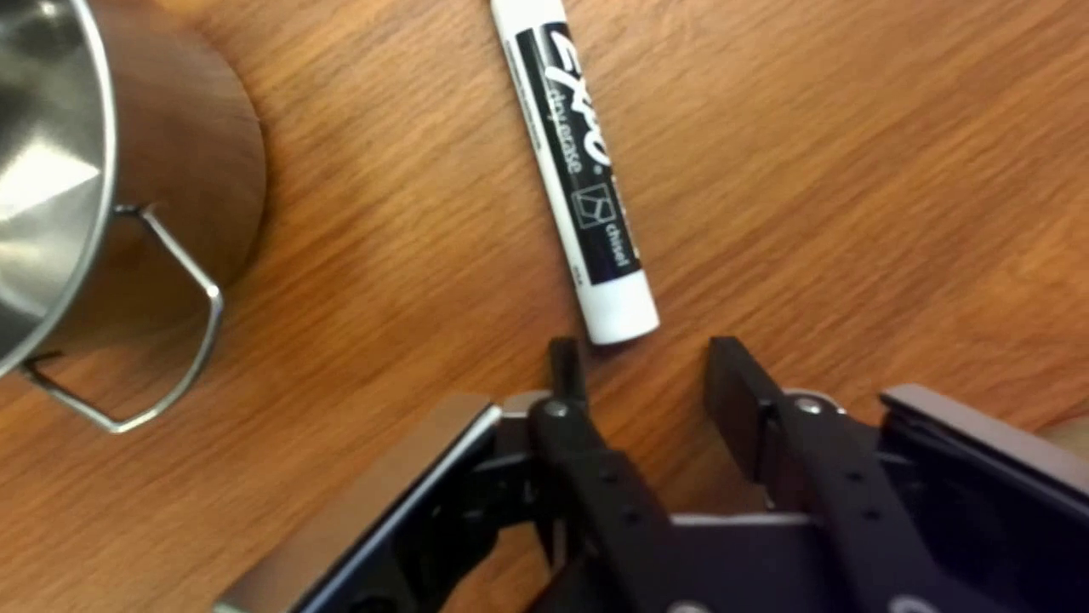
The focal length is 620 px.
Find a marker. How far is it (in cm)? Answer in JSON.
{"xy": [607, 312], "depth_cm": 16.3}
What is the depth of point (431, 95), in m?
0.166
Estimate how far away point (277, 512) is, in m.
0.177
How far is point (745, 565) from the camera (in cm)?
8.7
